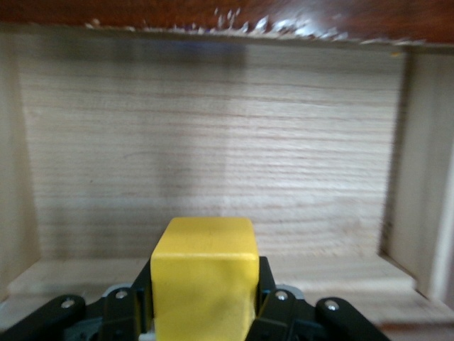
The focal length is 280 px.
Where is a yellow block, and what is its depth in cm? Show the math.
Pixel: (203, 257)
Edge pixels: (152, 279), (257, 279)
Span in pixels = 257 - 152 = 105 px
Real span ≈ 4.8 cm
Depth = focal length × real span / span in pixels = 280 × 4.8 / 105 = 12.8 cm
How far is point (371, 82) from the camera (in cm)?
21.4
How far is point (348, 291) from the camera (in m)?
0.20
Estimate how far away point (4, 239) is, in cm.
18.8
